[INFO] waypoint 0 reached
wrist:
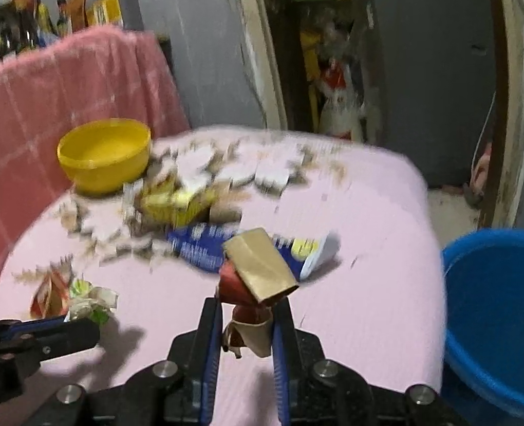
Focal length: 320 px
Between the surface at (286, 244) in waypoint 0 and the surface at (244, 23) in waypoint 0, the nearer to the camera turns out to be the surface at (286, 244) in waypoint 0.
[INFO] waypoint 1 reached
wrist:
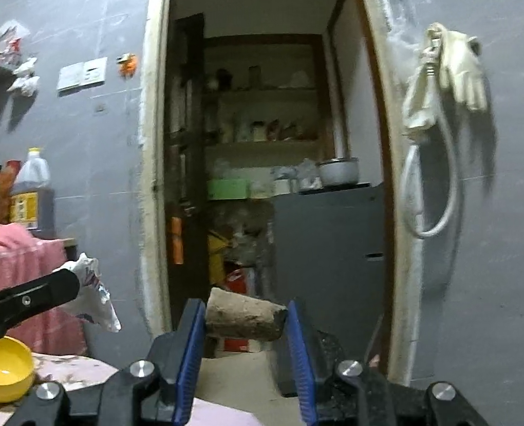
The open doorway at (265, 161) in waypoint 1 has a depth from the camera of 84.3 inches.
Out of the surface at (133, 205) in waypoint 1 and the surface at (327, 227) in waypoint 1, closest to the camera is the surface at (133, 205) in waypoint 1.
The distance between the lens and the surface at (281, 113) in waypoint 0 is 32.3 inches.
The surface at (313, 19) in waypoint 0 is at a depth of 61.8 inches.
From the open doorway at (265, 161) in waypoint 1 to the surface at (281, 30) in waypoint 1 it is 39.3 inches.
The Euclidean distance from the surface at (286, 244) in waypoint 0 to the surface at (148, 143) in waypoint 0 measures 10.2 inches.
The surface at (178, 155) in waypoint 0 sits 17.8 inches from the camera.
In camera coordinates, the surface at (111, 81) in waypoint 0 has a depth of 20.1 inches.
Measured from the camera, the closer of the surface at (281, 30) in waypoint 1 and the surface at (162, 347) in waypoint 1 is the surface at (162, 347) in waypoint 1.
